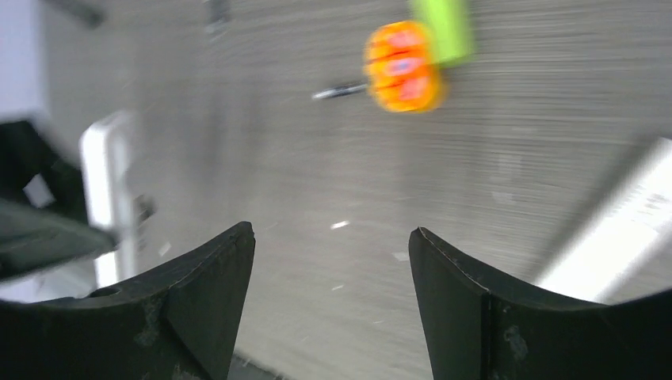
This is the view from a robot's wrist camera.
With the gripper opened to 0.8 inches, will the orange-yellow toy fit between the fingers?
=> No.
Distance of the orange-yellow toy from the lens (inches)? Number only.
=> 9.7
